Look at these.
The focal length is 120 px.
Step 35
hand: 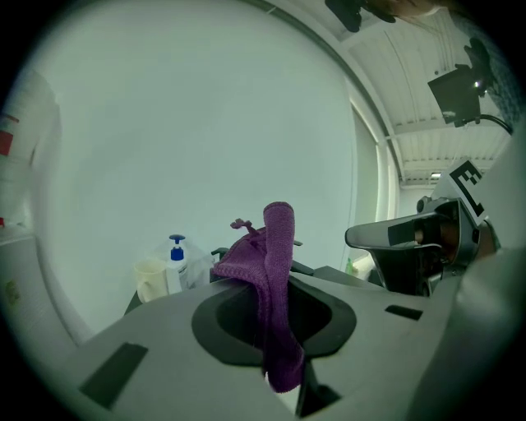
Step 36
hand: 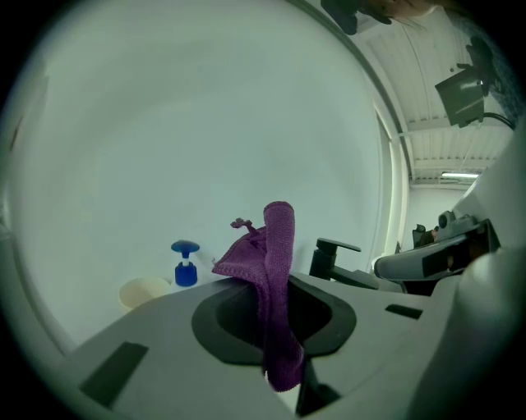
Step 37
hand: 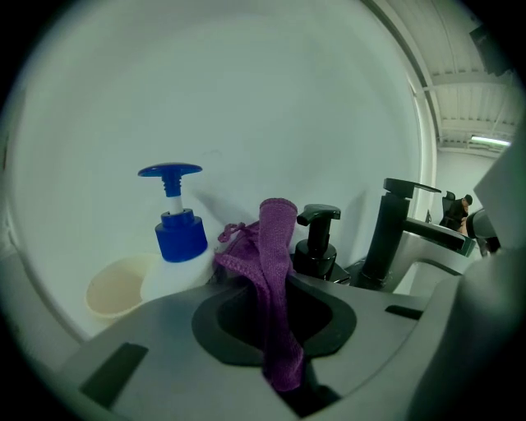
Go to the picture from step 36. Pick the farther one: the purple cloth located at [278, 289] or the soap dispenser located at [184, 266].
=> The soap dispenser, it's more distant.
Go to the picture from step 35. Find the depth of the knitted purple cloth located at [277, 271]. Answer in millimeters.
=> 89 millimeters or so.
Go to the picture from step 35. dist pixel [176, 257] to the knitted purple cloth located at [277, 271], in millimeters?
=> I'd say 280 millimeters.
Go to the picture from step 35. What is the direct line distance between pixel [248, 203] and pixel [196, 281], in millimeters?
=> About 302 millimeters.
